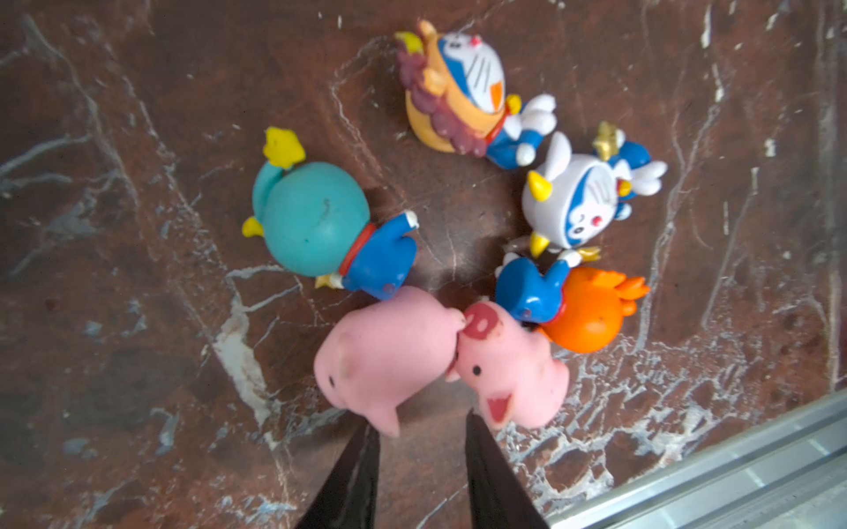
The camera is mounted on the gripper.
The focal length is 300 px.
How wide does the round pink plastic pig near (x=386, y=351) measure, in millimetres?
33
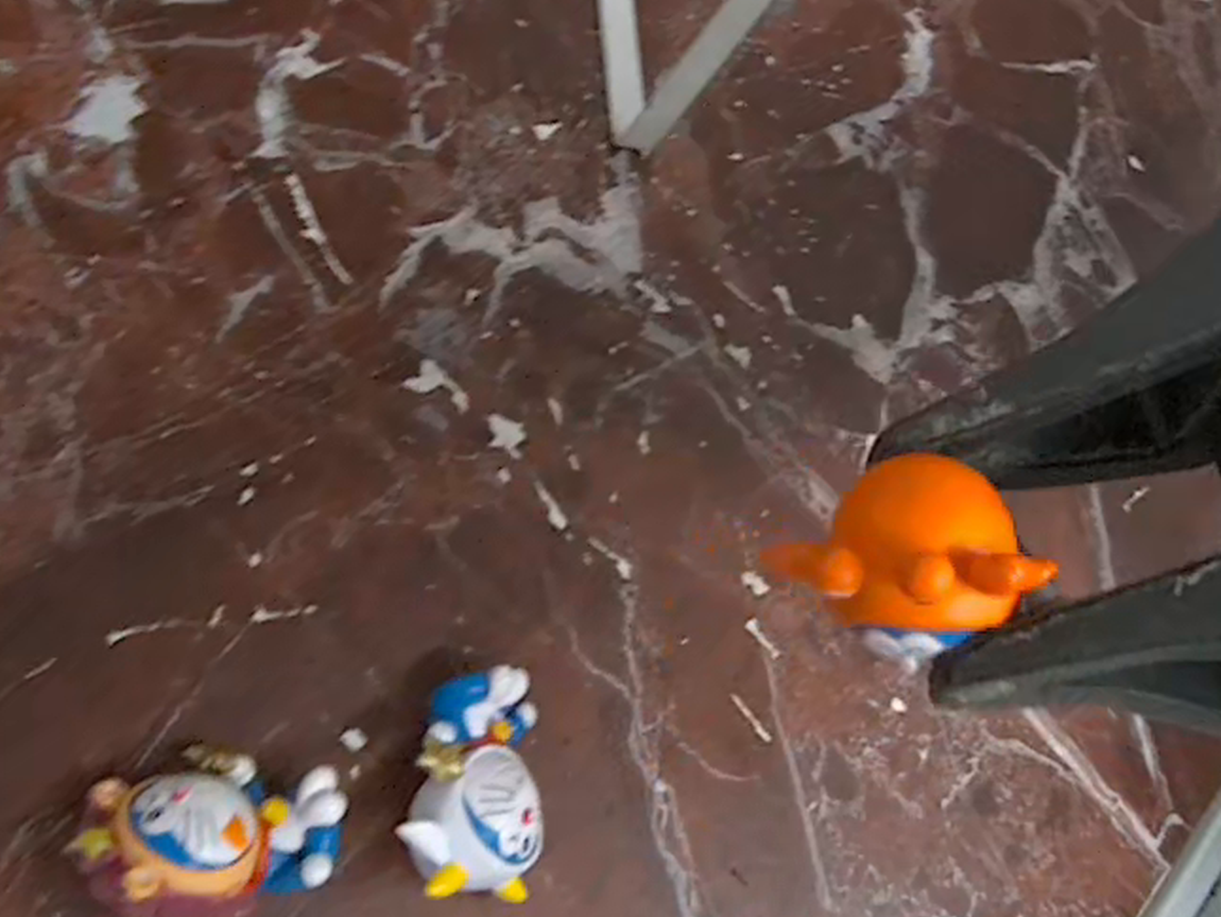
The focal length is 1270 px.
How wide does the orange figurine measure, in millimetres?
27
